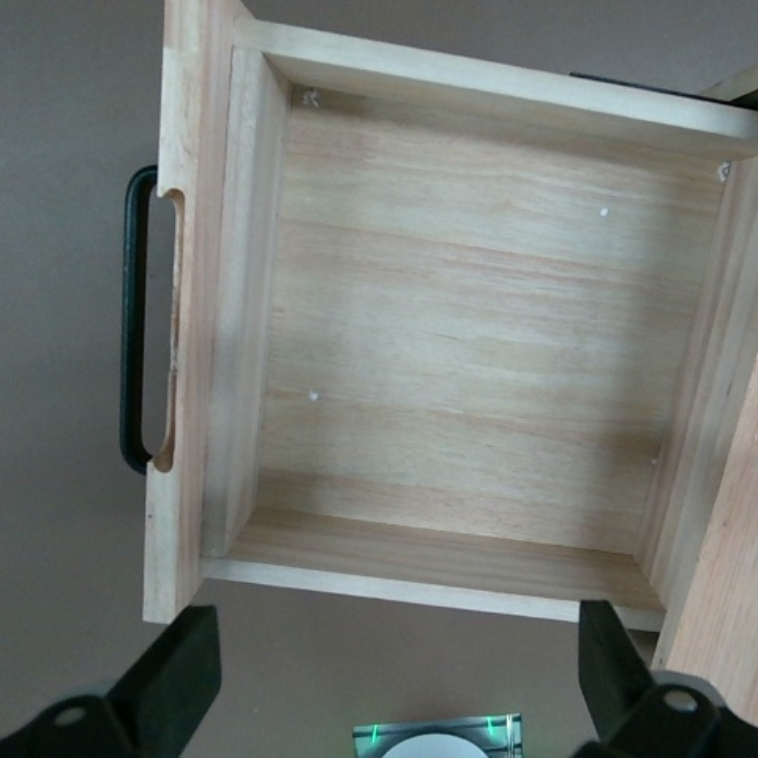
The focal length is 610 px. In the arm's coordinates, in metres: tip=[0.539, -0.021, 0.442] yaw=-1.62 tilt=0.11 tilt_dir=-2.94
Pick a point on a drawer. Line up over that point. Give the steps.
Drawer: pixel (466, 363)
Spot straight below the gripper: (409, 373)
Error right in the picture ~ 0.037 m
Error up in the picture ~ 0.006 m
Picture right, in the arm's axes = (cos(yaw), sin(yaw)) = (cos(-1.62), sin(-1.62)) = (-0.049, -0.999)
Picture up, in the arm's axes = (-sin(yaw), cos(yaw)) = (0.999, -0.049)
Move = error right * picture right + error up * picture up = 0.037 * (-0.049, -0.999) + 0.006 * (0.999, -0.049) = (0.004, -0.037) m
Target = tip + move = (0.539, -0.021) + (0.004, -0.037) = (0.543, -0.058) m
Length of the move = sqrt(0.004**2 + (-0.037)**2) = 0.037 m
Lined up already (within 0.02 m)? 0.037 >= 0.02, so no
